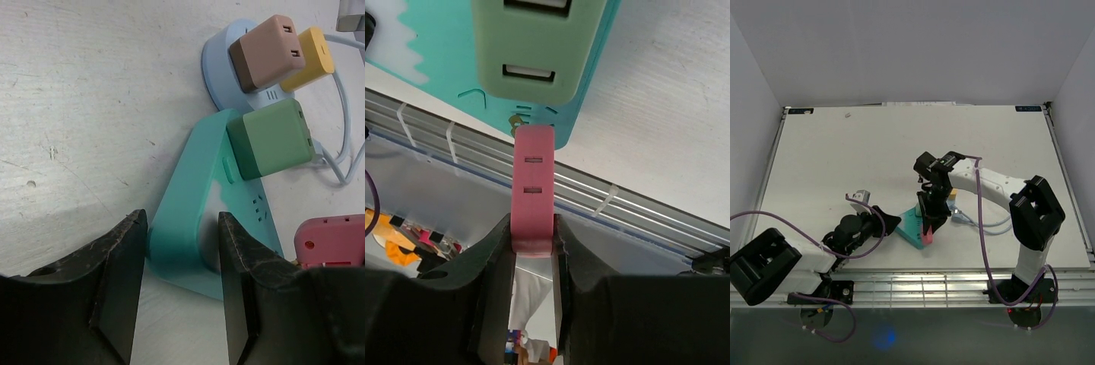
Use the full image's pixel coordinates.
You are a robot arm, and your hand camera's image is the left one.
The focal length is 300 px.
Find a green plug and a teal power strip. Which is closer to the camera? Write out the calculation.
Green plug: at (271, 141), depth ≈ 18.4 cm
Teal power strip: at (188, 201), depth ≈ 15.2 cm
Compare the depths: 15.2 < 18.4
Closer to the camera: teal power strip
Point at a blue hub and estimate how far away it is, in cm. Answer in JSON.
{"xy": [218, 65], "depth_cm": 23.9}
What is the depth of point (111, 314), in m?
0.08
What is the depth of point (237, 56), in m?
0.23
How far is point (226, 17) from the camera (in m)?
0.30
